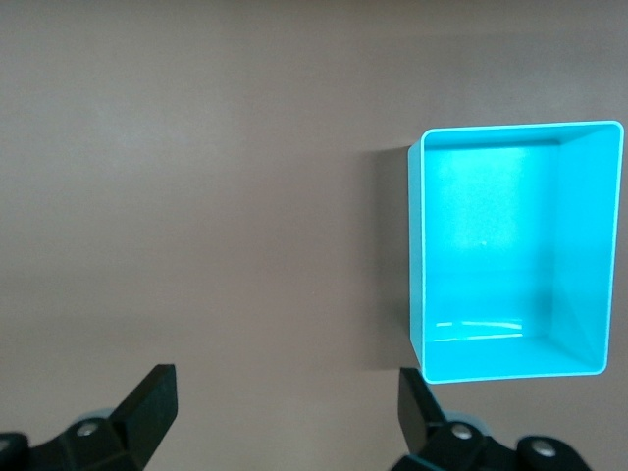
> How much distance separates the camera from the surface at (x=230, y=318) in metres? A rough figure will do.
It's about 0.58 m away.
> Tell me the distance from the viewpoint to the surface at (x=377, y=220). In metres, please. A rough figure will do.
Roughly 0.56 m.
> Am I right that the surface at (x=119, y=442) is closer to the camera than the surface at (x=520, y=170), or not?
yes
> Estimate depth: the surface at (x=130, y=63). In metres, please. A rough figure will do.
0.52 m or so.
